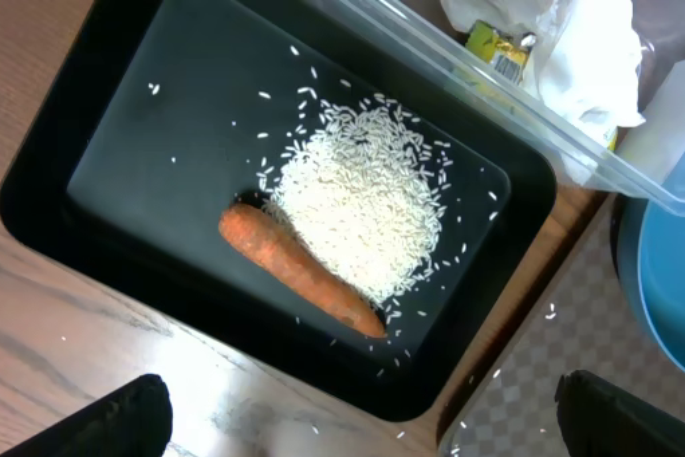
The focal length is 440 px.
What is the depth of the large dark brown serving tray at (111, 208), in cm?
24.3
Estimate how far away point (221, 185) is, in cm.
27.3
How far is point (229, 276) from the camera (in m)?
0.28
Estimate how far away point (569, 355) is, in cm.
31.9
